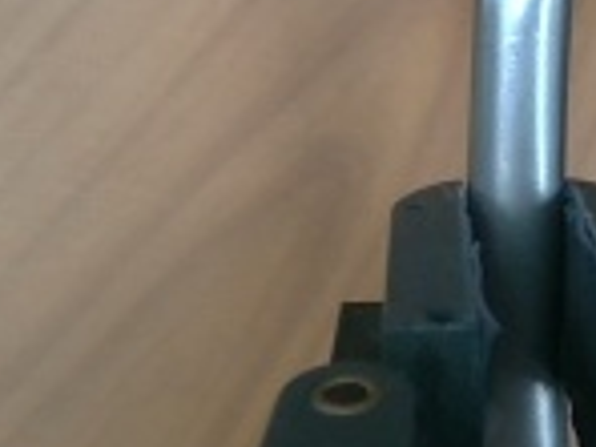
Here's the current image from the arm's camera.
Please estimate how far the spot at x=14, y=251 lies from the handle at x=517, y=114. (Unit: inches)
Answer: 3.2 inches
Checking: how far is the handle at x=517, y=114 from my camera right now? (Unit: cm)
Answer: 8.9 centimeters
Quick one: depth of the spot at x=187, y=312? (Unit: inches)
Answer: 5.4 inches
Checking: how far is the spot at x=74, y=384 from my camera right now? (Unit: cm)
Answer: 13.4 centimeters
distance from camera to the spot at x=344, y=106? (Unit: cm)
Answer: 13.9 centimeters
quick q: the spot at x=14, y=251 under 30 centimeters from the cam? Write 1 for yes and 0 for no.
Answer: 1
